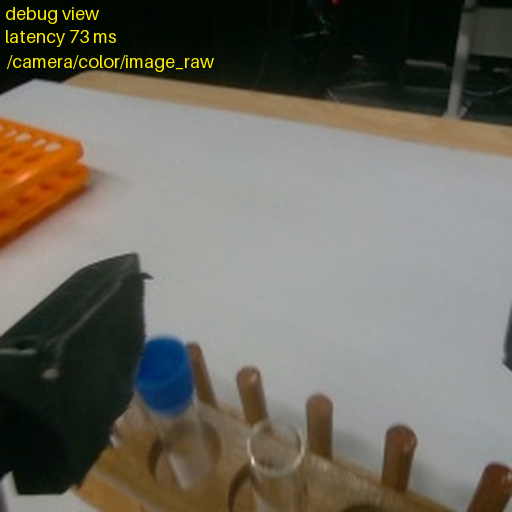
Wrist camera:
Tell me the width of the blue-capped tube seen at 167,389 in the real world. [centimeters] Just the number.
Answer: 1.3
